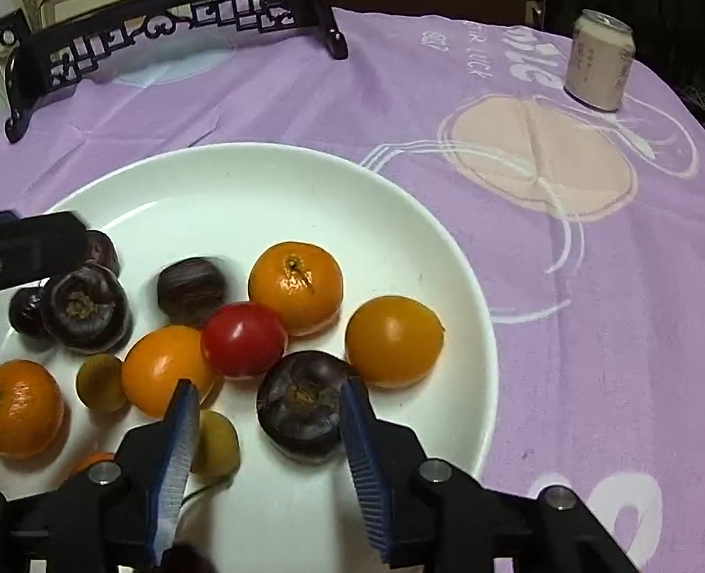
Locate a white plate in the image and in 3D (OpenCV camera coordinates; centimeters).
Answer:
(279, 181), at (-3.9, -5.8, 23.0)

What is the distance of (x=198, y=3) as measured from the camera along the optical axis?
374 millimetres

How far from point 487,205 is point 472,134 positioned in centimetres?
8.1

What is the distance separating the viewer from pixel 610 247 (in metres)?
0.231

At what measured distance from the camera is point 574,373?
0.183 meters

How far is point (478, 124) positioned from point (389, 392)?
0.777ft

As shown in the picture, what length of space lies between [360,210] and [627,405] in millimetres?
166

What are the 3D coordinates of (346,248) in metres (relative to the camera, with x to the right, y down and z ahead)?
(-0.003, -0.019, 0.215)

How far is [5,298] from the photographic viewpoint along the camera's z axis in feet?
0.582

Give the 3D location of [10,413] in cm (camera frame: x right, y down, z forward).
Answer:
(-13.2, 5.2, 12.4)

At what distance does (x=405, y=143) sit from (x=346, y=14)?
0.316 m

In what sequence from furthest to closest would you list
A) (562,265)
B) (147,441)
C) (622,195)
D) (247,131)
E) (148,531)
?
(247,131) → (622,195) → (562,265) → (147,441) → (148,531)

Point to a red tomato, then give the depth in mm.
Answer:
[243,338], 146 mm

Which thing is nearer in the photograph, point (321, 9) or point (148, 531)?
point (148, 531)

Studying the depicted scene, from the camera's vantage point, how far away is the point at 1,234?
80 mm

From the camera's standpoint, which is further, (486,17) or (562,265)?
(486,17)

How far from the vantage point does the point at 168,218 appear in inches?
8.97

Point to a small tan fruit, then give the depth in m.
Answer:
(216, 441), 0.143 m

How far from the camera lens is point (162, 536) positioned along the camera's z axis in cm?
6.5

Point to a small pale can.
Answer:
[596,59]

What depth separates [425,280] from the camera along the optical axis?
0.190 m
